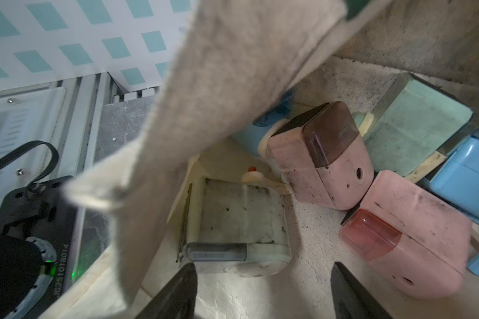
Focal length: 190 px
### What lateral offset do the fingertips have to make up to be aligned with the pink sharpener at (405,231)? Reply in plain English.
Lining my fingers up with the pink sharpener at (405,231) takes a sideways move of 0.101 m to the right.

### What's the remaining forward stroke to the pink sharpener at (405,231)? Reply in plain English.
Measured along the approach axis, the fingertips are short of the pink sharpener at (405,231) by 0.046 m.

